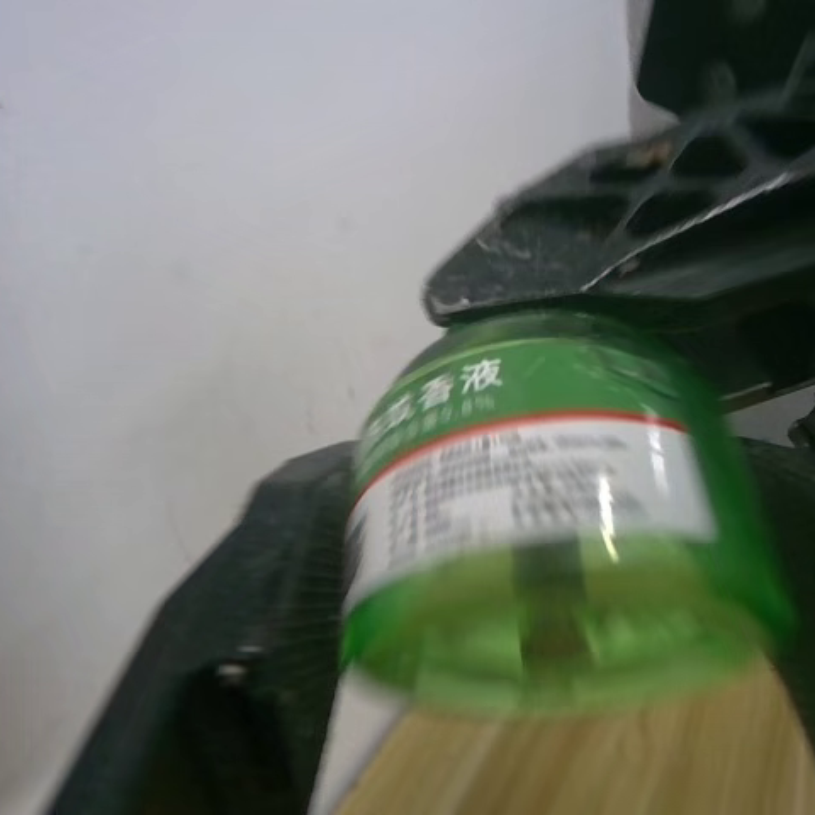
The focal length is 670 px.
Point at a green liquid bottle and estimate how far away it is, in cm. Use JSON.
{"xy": [561, 550], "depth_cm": 5.6}
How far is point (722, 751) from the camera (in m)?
0.293
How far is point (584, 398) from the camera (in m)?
0.065
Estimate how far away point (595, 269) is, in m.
0.074
